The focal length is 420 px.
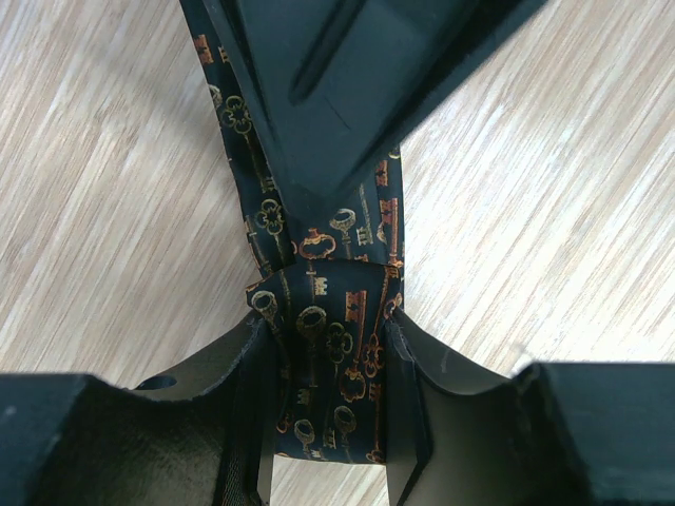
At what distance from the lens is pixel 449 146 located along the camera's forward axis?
149mm

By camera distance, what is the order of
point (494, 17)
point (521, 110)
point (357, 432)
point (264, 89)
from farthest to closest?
point (521, 110)
point (357, 432)
point (264, 89)
point (494, 17)

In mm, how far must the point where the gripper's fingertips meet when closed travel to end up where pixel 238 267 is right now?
36

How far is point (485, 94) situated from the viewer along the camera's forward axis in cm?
14.7

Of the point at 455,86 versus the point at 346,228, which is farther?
the point at 346,228

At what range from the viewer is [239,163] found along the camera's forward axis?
14.0 centimetres

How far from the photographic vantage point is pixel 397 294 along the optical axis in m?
0.140

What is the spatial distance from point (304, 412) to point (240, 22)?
0.359 feet

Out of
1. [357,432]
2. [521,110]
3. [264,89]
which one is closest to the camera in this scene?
[264,89]

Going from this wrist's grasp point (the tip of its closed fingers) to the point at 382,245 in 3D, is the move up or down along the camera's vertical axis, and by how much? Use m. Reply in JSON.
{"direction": "up", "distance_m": 0.022}

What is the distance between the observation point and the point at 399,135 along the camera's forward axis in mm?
87

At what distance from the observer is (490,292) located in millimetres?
158

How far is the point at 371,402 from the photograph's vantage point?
0.413ft

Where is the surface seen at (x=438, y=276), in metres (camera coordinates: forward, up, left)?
(0.156, -0.008, -0.038)

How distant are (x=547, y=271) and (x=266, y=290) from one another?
0.107 meters

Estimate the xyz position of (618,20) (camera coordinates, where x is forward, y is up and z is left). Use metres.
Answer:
(0.145, 0.083, -0.099)

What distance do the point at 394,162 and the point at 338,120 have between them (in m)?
0.060

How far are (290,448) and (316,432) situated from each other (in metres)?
0.012

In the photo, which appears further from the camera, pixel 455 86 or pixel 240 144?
pixel 240 144

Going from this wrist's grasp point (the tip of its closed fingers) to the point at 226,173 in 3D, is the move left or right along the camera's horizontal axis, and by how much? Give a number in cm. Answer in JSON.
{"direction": "left", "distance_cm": 3.6}

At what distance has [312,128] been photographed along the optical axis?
9.1 cm

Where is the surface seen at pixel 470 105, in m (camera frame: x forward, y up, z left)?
(0.147, 0.053, -0.047)

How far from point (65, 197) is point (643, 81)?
8.33 inches

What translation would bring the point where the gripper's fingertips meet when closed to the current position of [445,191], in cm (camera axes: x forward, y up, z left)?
(0.2, 4.2, -4.2)

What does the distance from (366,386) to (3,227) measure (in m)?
0.138

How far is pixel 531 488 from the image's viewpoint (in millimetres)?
40
